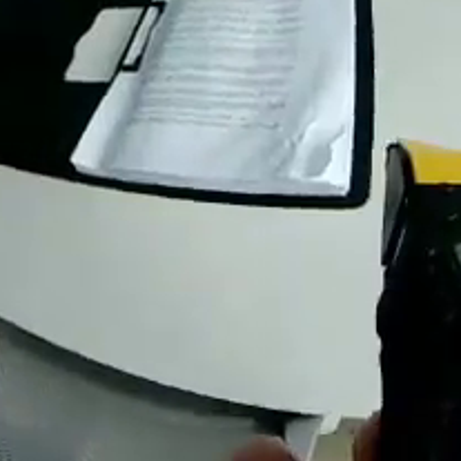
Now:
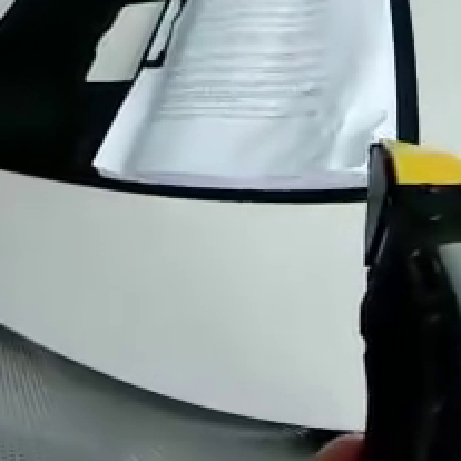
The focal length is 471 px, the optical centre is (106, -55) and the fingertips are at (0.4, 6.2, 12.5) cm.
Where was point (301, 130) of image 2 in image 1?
[266, 140]
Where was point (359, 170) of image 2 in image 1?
[318, 179]
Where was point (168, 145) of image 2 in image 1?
[141, 146]
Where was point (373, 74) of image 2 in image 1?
[334, 92]
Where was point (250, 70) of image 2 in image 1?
[221, 80]
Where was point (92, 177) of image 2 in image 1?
[68, 171]
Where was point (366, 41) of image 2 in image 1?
[331, 60]
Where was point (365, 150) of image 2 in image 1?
[323, 161]
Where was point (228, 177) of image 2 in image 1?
[197, 178]
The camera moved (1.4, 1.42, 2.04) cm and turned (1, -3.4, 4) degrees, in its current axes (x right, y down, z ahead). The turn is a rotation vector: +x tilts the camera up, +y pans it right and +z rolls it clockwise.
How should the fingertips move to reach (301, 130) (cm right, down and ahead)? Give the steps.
Same point in image 1: (266, 140)
Lens distortion: too large to triangulate
Depth by eye: about 27.0 cm
Right of the camera: about 12.7 cm
Down from the camera: about 12.0 cm
Offset = (right, down, depth) - fingertips = (12.7, 12.0, 27.0) - (0.4, 6.2, 12.5) = (12.3, 5.8, 14.5) cm
Between the fingers? no
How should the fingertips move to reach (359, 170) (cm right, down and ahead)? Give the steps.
Same point in image 1: (318, 179)
Lens distortion: too large to triangulate
Depth by eye: about 22.5 cm
Right of the camera: about 14.9 cm
Down from the camera: about 13.3 cm
Offset = (right, down, depth) - fingertips = (14.9, 13.3, 22.5) - (0.4, 6.2, 12.5) = (14.5, 7.1, 10.0) cm
Between the fingers? no
